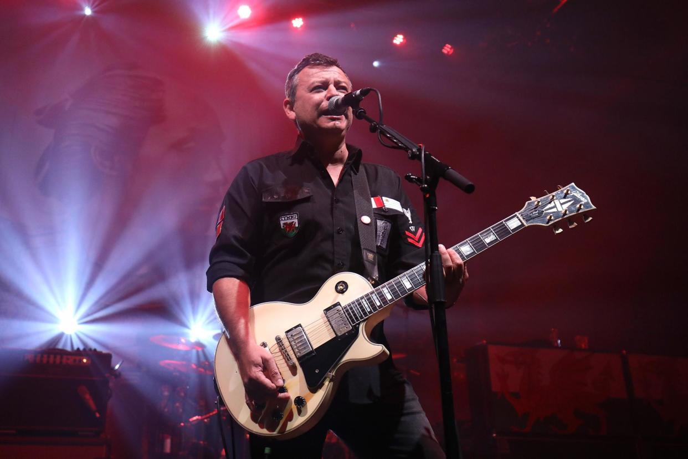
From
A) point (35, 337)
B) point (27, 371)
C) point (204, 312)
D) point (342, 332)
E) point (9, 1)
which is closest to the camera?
point (342, 332)

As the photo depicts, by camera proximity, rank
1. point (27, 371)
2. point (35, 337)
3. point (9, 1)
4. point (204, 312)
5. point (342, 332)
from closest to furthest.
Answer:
point (342, 332) < point (27, 371) < point (9, 1) < point (35, 337) < point (204, 312)

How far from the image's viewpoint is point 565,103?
698 cm

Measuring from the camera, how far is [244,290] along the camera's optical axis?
2.25m

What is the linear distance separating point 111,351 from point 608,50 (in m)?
8.59

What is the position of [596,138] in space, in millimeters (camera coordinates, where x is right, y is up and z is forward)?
(3596, 1299, 7004)

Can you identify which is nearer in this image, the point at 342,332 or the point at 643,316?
the point at 342,332

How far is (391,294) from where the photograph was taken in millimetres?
2293

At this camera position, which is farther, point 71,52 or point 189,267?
point 189,267

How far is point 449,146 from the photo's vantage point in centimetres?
806

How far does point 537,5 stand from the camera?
21.7 ft

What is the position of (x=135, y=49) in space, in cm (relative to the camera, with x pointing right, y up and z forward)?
(-285, 245, 671)

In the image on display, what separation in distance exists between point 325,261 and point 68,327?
6.68m

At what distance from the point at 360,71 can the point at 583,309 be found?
512 cm

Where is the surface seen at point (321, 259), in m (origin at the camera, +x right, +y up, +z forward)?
(-0.11, -0.15, 2.37)

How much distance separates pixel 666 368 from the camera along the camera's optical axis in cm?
575

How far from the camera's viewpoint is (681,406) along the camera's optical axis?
18.4 feet

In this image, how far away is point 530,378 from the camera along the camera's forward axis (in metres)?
5.37

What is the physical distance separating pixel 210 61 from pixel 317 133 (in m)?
5.09

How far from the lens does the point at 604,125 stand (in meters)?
6.92

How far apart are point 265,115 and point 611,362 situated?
5.74 metres

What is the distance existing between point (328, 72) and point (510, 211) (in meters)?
6.05

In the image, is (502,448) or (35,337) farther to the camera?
(35,337)
